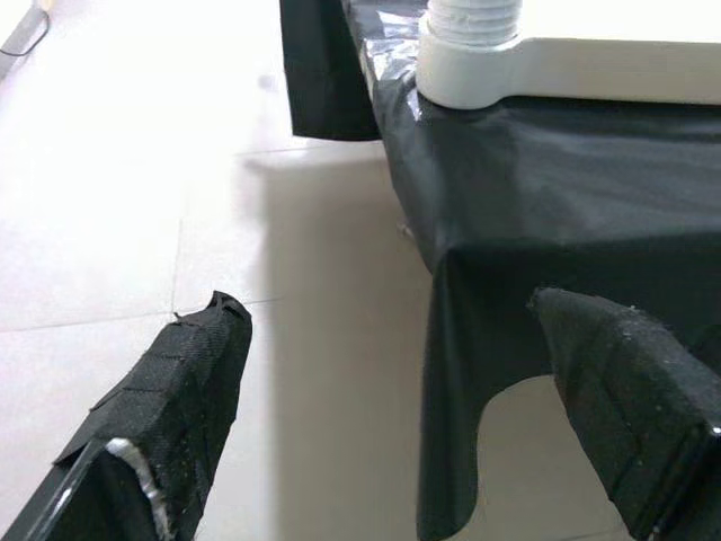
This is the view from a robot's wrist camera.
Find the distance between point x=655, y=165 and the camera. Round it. The depth is 10 inches.
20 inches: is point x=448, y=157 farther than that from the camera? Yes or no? no
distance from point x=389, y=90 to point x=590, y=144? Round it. Looks like 5 inches.
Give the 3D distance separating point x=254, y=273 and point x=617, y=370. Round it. About 38 inches.
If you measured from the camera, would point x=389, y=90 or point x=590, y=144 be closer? Point x=590, y=144, by the look of it.
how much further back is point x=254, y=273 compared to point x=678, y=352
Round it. Point x=254, y=273 is farther by 37 inches.
